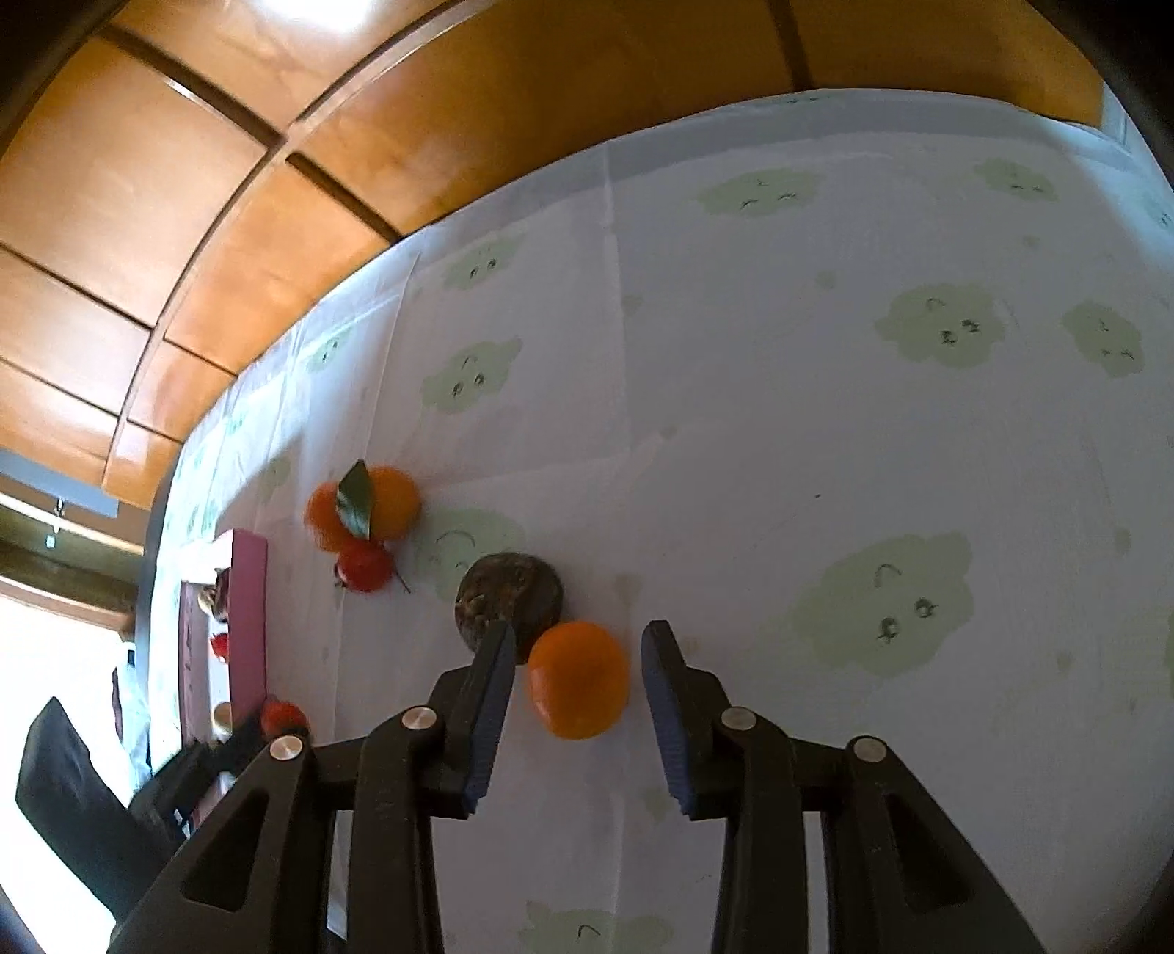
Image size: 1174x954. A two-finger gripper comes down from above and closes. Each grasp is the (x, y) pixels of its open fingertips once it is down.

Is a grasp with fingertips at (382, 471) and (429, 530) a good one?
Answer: Yes

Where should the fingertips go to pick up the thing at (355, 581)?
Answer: [[341, 594], [422, 469]]

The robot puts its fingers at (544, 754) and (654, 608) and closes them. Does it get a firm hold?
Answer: Yes

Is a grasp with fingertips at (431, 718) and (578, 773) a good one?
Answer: No

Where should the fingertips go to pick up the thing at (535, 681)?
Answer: [[510, 665], [688, 689]]

